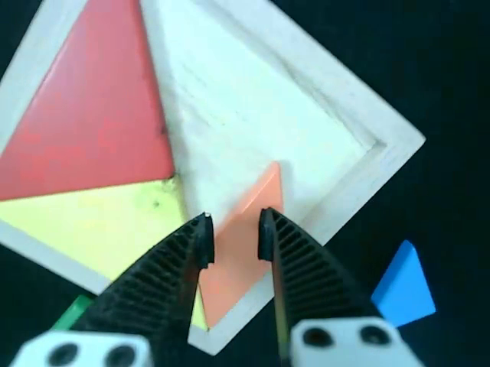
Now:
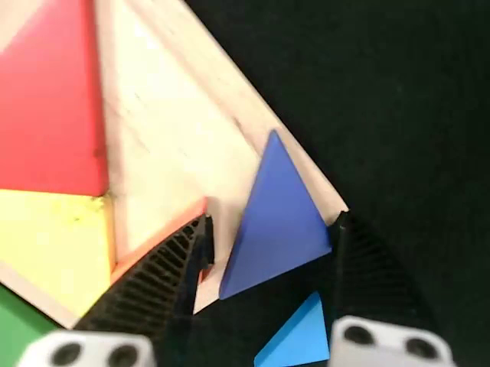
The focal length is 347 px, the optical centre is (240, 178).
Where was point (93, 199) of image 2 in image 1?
[164, 182]
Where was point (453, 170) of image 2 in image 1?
out of view
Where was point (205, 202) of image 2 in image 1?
[277, 167]
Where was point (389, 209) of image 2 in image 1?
[473, 132]
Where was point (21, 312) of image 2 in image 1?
hidden
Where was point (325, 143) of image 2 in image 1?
[387, 74]
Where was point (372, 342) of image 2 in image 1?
on the gripper
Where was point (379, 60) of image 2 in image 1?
out of view
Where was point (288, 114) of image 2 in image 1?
[342, 51]
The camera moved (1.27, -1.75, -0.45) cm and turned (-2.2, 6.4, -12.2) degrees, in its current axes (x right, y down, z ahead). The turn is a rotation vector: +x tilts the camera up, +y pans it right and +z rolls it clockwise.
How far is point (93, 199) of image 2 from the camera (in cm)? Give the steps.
In image 1: (164, 182)
Lens distortion: small
Without the rotation = (164, 182) rotated by (2.2, -6.4, 12.2) degrees = (125, 148)
Parallax in y = 148 - 199 = -51 px
Pixels from centre = 148 - 178 = -30 px
Depth = (focal length * move down - pixels from centre * move ahead) / parallax = (347 * (-1.75) - (-30) * (-0.45)) / (-51) = (-607.25 - 13.5) / (-51) = -620.75 / (-51) = 12.2 cm
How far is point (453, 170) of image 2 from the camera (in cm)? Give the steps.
In image 1: out of view, so can't triangulate
Depth ≈ 13.6 cm
